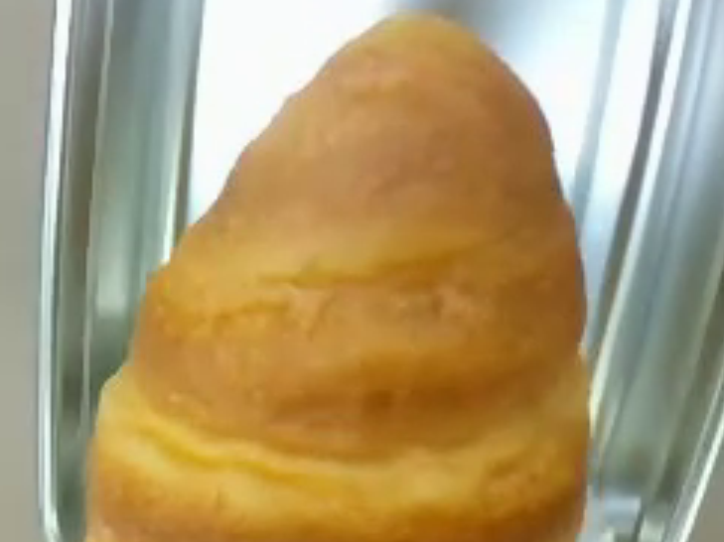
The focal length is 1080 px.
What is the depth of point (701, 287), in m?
0.195
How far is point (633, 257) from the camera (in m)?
0.229
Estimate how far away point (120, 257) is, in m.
0.217
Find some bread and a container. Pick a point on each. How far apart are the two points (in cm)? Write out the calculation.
Bread: at (338, 472), depth ≈ 10.1 cm
Container: at (93, 177), depth ≈ 19.7 cm
Offset in the image plane ≈ 5.6 cm
Depth offset = 19.7 − 10.1 = 9.6 cm
Straight-line distance = √(offset in the image plane² + depth offset²) = √(5.6² + 9.6²) = 11.1 cm
